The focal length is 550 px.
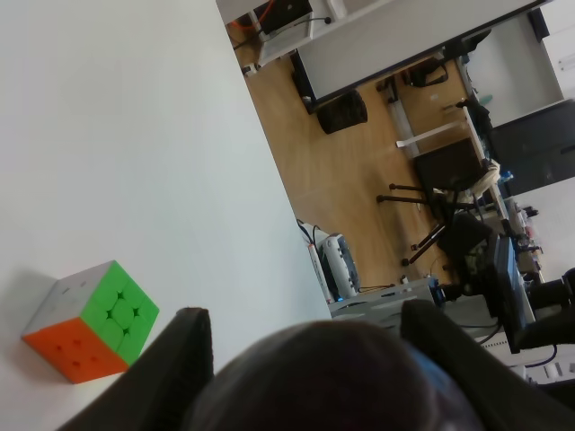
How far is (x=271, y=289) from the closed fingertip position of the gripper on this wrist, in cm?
58.5

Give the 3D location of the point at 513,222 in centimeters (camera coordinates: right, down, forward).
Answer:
(196.1, 4.5, 484.9)

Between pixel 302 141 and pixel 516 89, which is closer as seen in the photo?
pixel 302 141

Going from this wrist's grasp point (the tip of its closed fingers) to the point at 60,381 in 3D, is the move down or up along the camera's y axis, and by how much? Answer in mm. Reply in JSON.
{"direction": "down", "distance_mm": 85}

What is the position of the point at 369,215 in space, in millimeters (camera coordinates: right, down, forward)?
(536, -14, 3681)

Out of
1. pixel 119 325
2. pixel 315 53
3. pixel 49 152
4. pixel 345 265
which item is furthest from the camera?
pixel 315 53

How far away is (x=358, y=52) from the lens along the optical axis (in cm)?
316.7

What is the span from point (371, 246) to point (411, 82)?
8.704 ft

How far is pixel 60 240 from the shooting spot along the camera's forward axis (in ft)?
1.374

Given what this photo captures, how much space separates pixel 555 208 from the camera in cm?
486.2

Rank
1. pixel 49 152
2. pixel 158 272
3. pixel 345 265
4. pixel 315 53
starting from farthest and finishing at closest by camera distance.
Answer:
pixel 315 53
pixel 345 265
pixel 158 272
pixel 49 152

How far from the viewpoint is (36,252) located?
39.5 centimetres

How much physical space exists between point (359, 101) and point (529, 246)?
233.0 cm

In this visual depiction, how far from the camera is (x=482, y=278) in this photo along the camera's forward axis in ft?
3.649

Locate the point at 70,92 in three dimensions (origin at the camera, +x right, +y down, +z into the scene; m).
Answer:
(-0.191, -0.109, 0.482)

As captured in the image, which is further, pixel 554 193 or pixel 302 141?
pixel 554 193

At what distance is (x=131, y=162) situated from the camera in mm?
526

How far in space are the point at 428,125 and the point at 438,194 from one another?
105.8 cm

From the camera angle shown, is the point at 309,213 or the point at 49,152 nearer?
the point at 49,152

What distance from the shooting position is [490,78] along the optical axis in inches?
193.60

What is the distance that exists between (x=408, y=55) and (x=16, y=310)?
10.034ft

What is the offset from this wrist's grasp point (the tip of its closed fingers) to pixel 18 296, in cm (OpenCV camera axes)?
(-18.6, 2.6, 25.1)

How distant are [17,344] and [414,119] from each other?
549.3 centimetres

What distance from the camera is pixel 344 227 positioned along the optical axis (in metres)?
3.142

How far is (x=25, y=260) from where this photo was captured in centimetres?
38.5

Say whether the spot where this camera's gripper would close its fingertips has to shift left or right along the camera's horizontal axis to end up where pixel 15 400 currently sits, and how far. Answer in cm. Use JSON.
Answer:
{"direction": "left", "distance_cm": 17.5}

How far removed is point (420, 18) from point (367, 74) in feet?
1.359
